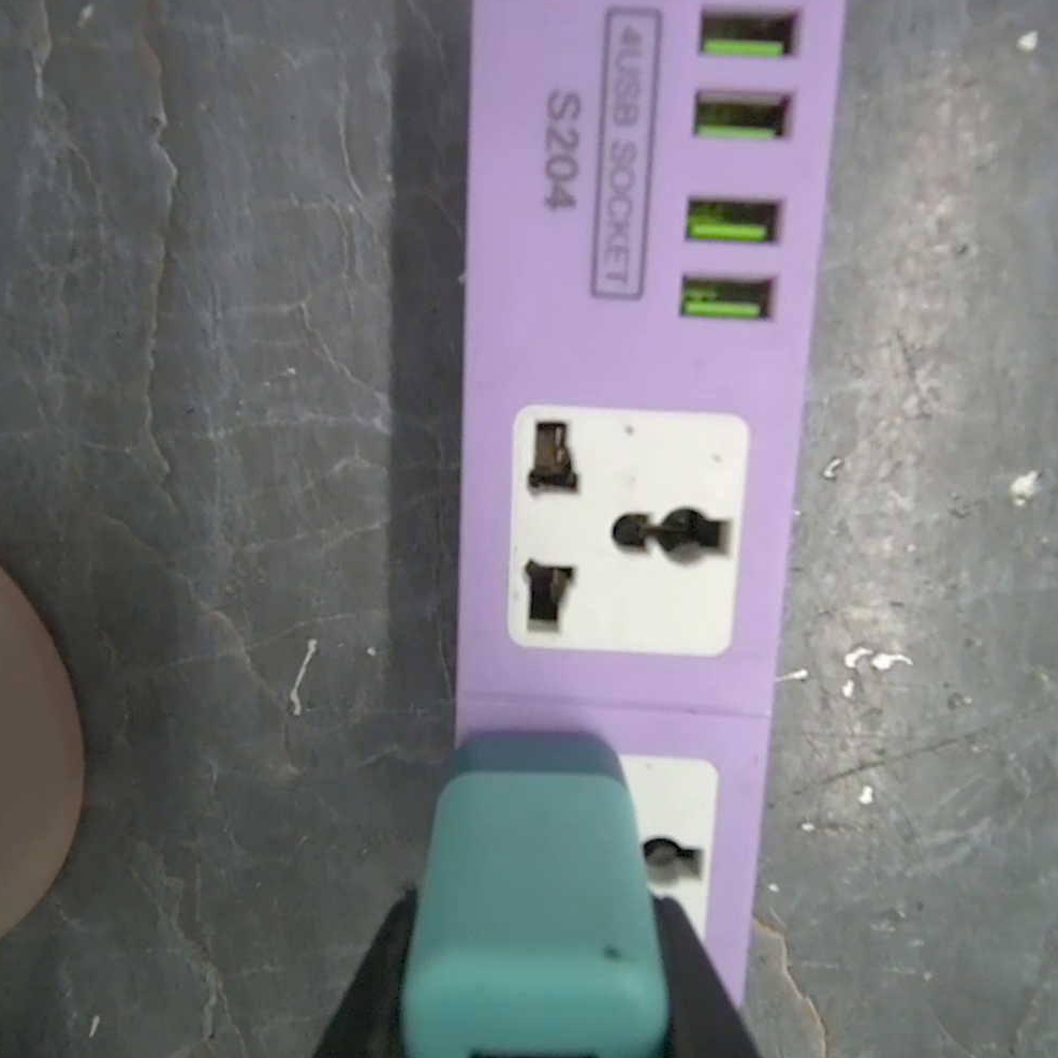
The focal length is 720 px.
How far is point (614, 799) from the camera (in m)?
0.09
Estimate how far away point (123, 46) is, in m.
0.12
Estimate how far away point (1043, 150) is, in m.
0.12
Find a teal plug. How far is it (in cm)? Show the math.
Location: (533, 985)
Opposite edges: (411, 943), (658, 943)
Apparent span = 658 − 411 = 247 px
Real span ≈ 2.4 cm
Depth = focal length × real span / apparent span = 720 × 2.4 / 247 = 7.0 cm
